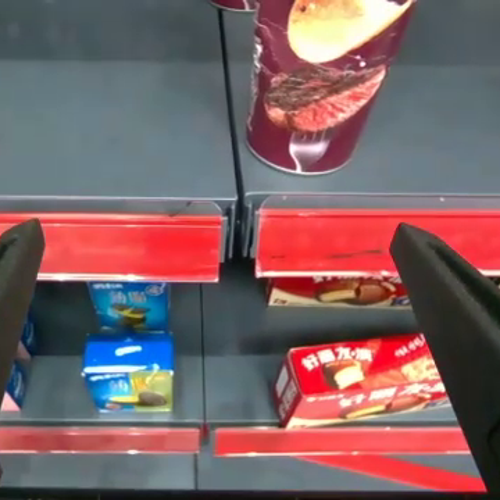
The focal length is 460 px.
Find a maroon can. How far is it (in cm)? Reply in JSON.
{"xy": [327, 40], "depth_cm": 19.3}
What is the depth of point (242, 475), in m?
0.764
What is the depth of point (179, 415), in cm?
54.4
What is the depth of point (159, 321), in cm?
56.3
